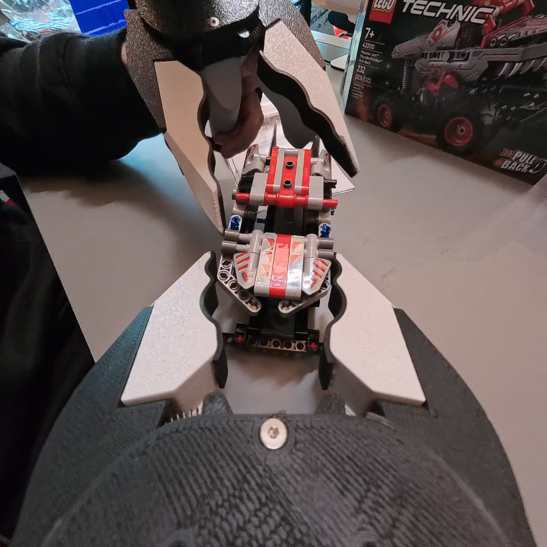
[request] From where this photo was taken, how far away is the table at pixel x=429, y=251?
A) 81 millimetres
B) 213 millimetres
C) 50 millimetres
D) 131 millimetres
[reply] B)
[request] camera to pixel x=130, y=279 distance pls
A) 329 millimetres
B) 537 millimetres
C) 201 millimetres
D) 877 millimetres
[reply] C)
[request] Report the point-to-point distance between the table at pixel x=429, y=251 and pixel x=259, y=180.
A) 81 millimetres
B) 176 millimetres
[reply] B)
